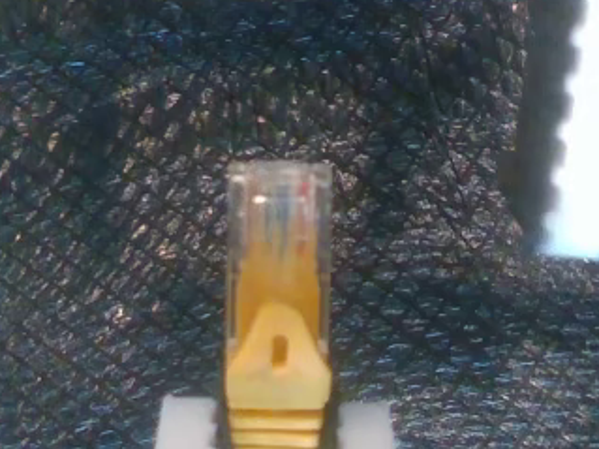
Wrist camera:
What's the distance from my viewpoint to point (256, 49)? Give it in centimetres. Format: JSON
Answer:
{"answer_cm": 40.7}
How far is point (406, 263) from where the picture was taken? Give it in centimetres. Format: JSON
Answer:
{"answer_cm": 39.3}
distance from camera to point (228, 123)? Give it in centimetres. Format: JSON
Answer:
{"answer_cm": 40.3}
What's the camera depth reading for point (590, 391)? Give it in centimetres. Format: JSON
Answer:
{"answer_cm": 38.2}
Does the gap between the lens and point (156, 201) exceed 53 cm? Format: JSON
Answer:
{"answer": false}
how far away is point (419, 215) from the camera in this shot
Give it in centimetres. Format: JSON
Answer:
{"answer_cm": 39.5}
